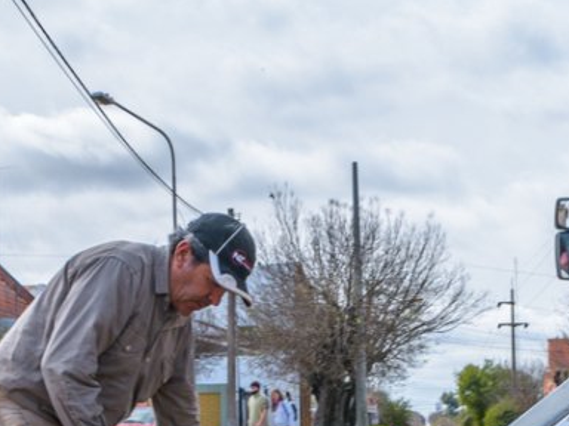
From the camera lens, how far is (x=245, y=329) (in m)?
53.2

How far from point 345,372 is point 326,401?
1904mm

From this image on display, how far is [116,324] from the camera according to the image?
197 inches

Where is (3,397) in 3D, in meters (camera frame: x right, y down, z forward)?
(-0.92, 0.61, 5.06)

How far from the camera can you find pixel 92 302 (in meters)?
4.93

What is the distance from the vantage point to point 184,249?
5.09m

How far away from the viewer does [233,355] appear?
137 ft

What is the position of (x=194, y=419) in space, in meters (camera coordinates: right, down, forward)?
(-0.33, 0.76, 5.68)

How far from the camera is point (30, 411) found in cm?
502

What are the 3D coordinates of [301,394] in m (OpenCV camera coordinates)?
(0.64, 6.84, 58.72)

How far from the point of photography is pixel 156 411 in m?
5.73

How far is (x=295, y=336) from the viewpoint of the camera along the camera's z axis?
4956 cm

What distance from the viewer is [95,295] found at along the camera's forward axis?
16.2ft
